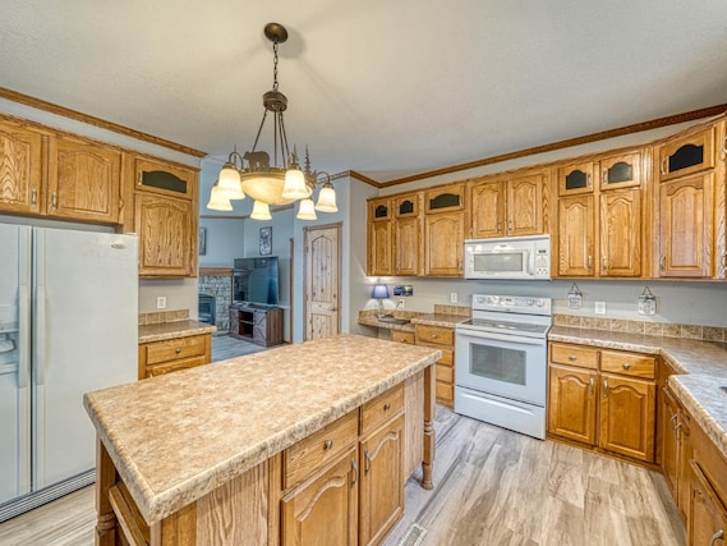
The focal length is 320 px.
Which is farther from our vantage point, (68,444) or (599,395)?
(599,395)

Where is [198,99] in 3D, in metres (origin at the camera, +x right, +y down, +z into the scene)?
(-1.22, -1.28, 2.29)

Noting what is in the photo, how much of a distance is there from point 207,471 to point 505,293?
3330mm

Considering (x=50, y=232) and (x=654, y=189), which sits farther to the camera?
(x=654, y=189)

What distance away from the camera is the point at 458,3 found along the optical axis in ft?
4.92

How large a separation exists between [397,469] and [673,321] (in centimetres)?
268

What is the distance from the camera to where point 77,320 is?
2.06 meters

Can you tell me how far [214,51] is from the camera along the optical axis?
5.91ft

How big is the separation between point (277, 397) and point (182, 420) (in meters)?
0.34

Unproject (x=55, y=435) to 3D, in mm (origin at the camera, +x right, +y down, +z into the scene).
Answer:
(-1967, 1035, 1963)

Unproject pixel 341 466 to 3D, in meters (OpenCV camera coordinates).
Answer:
(-0.09, 0.81, 1.32)

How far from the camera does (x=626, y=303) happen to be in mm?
2900

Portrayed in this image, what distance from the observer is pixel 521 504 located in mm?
2023

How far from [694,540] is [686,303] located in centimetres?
198

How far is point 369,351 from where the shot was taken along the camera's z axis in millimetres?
2016

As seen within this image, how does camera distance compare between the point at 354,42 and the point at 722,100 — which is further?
the point at 722,100

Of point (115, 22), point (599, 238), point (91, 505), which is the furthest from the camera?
point (599, 238)

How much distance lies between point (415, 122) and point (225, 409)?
2543 mm

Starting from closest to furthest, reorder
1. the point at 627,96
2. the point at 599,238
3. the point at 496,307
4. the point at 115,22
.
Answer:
the point at 115,22, the point at 627,96, the point at 599,238, the point at 496,307

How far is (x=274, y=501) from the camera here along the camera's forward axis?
1.03m

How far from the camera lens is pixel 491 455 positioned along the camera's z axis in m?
2.54

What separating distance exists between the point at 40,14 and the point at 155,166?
4.75 ft

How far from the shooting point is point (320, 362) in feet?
5.75
